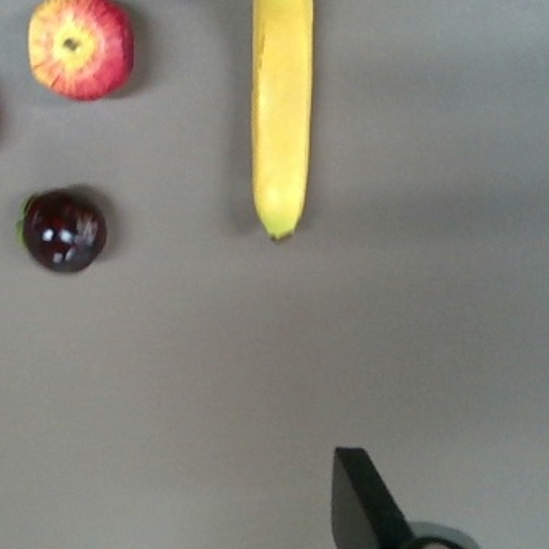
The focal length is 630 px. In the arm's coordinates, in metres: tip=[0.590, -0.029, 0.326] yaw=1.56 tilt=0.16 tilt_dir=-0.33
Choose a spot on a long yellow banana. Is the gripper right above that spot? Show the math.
Long yellow banana: pixel (284, 7)
Spot straight below the gripper: (194, 219)
Gap right in the image ~ 0.059 m
Gap up in the image ~ 0.145 m
Image right, in the arm's axes = (cos(yaw), sin(yaw)) = (cos(1.56), sin(1.56)) = (0.011, 1.000)
Image up, in the arm's axes = (-sin(yaw), cos(yaw)) = (-1.000, 0.011)
Move = gap right * image right + gap up * image up = 0.059 * (0.011, 1.000) + 0.145 * (-1.000, 0.011) = (-0.144, 0.061) m
Goal = tip + move = (0.590, -0.029) + (-0.144, 0.061) = (0.446, 0.032) m
Distance to move = sqrt((-0.144)**2 + 0.061**2) = 0.156 m
Lined up (within 0.02 m)? 0.156 >= 0.02, so no
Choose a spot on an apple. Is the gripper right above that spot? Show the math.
Apple: pixel (80, 35)
Spot straight below the gripper: (194, 219)
Gap right in the image ~ -0.065 m
Gap up in the image ~ 0.130 m
Image right, in the arm's axes = (cos(yaw), sin(yaw)) = (cos(1.56), sin(1.56)) = (0.011, 1.000)
Image up, in the arm's axes = (-sin(yaw), cos(yaw)) = (-1.000, 0.011)
Move = gap right * image right + gap up * image up = -0.065 * (0.011, 1.000) + 0.130 * (-1.000, 0.011) = (-0.131, -0.064) m
Goal = tip + move = (0.590, -0.029) + (-0.131, -0.064) = (0.459, -0.093) m
Distance to move = sqrt((-0.131)**2 + (-0.064)**2) = 0.146 m
Lined up (within 0.02 m)? 0.146 >= 0.02, so no
